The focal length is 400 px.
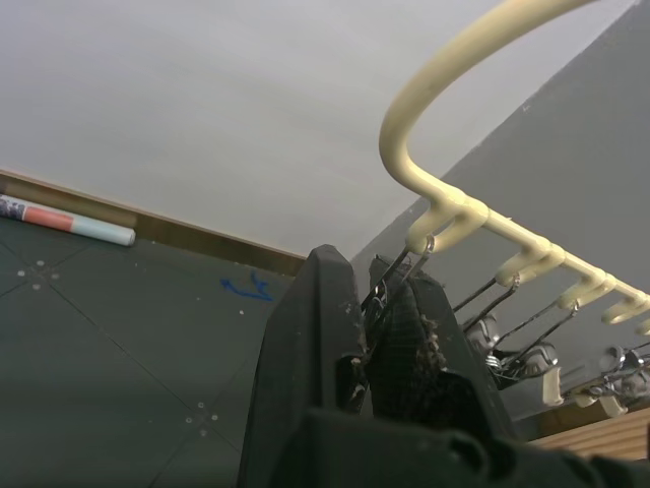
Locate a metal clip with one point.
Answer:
(399, 259)

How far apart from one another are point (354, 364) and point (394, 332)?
0.014m

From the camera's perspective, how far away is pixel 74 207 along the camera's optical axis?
855 mm

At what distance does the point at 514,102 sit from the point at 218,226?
0.760 m

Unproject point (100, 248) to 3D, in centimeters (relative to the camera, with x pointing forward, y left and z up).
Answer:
(88.4, 50.4, -0.8)

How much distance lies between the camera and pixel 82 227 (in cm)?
84.6

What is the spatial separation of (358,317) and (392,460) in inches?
1.08

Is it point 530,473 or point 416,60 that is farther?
point 416,60

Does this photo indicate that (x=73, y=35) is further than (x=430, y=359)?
Yes

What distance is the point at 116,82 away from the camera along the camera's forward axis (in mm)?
689

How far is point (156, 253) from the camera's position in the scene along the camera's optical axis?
3.112 feet

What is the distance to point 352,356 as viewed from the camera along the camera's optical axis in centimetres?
6.4

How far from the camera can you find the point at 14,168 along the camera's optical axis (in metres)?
0.767

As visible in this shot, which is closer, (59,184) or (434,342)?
(434,342)

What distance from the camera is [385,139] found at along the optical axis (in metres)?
0.086

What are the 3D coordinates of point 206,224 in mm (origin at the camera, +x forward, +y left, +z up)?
(997, 298, 52)

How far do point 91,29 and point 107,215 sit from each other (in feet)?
1.300

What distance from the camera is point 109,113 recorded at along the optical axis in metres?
0.727
